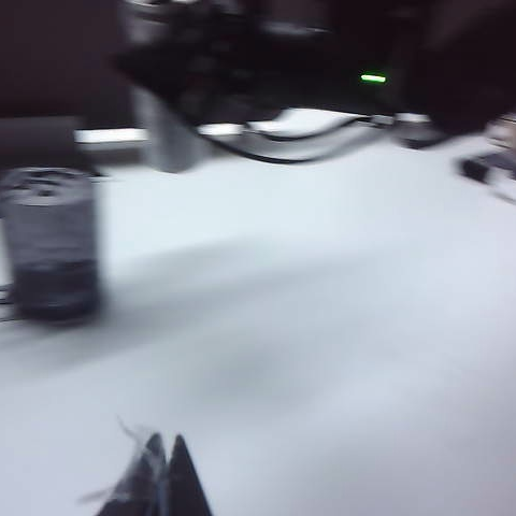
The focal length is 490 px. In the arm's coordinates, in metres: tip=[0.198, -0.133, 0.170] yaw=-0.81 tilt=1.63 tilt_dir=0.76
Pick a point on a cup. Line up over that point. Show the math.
Cup: at (51, 242)
Going straight down, the gripper lands: below the image
Error right in the image ≈ -0.101 m
Error up in the image ≈ 0.239 m
Image right, in the arm's axes = (cos(yaw), sin(yaw)) = (cos(-0.81), sin(-0.81)) = (0.689, -0.724)
Image up, in the arm's axes = (-sin(yaw), cos(yaw)) = (0.724, 0.689)
Move = error right * image right + error up * image up = -0.101 * (0.689, -0.724) + 0.239 * (0.724, 0.689) = (0.103, 0.238) m
New position = tip + move = (0.198, -0.133) + (0.103, 0.238) = (0.301, 0.105) m
Length of the move = sqrt(0.103^2 + 0.238^2) = 0.259 m
Lined up to begin with (within 0.02 m)? 0.259 >= 0.02, so no
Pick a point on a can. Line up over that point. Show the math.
Can: at (169, 133)
Going straight down, the gripper lands: below the image
Error right in the image ≈ -0.027 m
Error up in the image ≈ 0.340 m
Image right, in the arm's axes = (cos(yaw), sin(yaw)) = (cos(-0.81), sin(-0.81)) = (0.689, -0.724)
Image up, in the arm's axes = (-sin(yaw), cos(yaw)) = (0.724, 0.689)
Move = error right * image right + error up * image up = -0.027 * (0.689, -0.724) + 0.340 * (0.724, 0.689) = (0.228, 0.254) m
New position = tip + move = (0.198, -0.133) + (0.228, 0.254) = (0.426, 0.121) m
Length of the move = sqrt(0.228^2 + 0.254^2) = 0.341 m
Lined up to begin with (within 0.02 m)? 0.341 >= 0.02, so no
